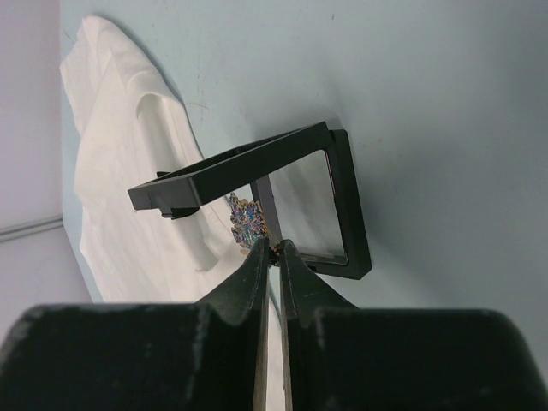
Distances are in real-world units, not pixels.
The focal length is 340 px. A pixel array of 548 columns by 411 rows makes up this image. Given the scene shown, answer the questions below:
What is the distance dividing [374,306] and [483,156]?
3.31 inches

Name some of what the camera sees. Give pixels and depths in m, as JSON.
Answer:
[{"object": "open black frame case", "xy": [330, 201], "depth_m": 0.162}]

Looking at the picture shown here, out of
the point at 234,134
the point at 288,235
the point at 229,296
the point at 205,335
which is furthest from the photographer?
the point at 234,134

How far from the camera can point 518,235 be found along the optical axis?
10.5cm

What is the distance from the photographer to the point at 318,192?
6.57 inches

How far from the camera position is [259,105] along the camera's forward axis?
18.9 centimetres

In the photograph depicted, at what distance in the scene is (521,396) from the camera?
2.9 centimetres

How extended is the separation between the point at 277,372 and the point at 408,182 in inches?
3.38

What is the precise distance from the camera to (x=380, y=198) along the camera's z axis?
14.4 cm

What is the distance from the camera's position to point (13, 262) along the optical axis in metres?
0.878

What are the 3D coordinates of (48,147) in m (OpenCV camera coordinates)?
(-0.454, -0.119, 0.655)

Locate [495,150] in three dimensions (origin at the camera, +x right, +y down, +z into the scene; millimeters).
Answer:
(68, -18, 104)

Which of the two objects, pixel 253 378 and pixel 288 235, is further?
pixel 288 235

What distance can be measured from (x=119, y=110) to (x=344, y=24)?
10.96 inches

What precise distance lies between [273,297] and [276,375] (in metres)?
0.041

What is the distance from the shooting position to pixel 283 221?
19.3 cm

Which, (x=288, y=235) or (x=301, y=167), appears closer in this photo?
(x=301, y=167)

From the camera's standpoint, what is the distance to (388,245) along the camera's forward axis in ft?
0.477
